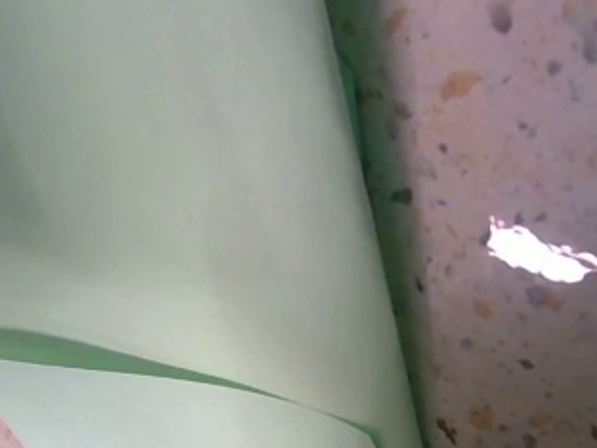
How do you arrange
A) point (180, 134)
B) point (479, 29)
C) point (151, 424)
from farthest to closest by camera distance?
point (151, 424)
point (180, 134)
point (479, 29)

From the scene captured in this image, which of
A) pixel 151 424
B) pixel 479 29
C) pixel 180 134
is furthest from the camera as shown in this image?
pixel 151 424

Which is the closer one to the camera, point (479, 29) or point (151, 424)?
point (479, 29)

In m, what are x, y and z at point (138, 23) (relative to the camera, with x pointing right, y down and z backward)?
(-0.017, -0.021, -0.084)

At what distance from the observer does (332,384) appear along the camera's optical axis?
0.271ft

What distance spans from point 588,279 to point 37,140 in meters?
0.076

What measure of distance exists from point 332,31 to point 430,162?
16mm

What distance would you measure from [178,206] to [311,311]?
21mm

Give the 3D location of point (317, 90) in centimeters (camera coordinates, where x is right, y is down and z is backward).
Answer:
(0.2, -1.2, -7.2)

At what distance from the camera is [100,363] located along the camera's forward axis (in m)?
0.117

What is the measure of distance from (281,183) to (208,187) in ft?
0.036

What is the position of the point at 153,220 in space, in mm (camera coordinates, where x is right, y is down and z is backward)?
(-18, 0, -94)

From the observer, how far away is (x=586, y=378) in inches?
2.43

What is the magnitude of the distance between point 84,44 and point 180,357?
0.041 m

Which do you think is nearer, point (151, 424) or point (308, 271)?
point (308, 271)

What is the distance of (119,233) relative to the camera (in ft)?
0.329

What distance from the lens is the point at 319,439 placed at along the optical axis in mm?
87

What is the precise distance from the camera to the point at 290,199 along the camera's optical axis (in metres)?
0.078

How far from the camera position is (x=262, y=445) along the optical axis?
0.313ft

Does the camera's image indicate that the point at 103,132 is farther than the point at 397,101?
Yes

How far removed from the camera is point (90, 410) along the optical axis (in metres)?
0.124

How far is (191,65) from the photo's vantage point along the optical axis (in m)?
0.081
